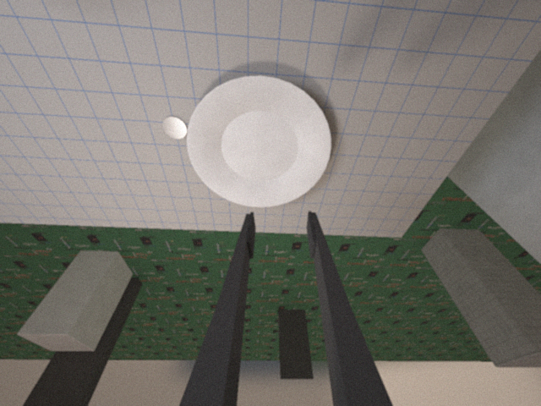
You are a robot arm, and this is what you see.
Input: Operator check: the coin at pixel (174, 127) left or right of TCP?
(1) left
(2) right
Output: 1
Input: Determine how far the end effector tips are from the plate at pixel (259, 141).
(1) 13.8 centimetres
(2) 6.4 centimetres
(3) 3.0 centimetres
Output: 1
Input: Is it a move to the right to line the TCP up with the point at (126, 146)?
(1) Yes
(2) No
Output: 2
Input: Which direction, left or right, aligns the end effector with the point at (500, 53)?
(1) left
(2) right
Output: 2
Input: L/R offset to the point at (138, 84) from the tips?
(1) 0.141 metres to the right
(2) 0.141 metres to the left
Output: 2
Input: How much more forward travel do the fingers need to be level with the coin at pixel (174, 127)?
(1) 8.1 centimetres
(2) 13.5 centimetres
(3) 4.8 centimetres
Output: 2
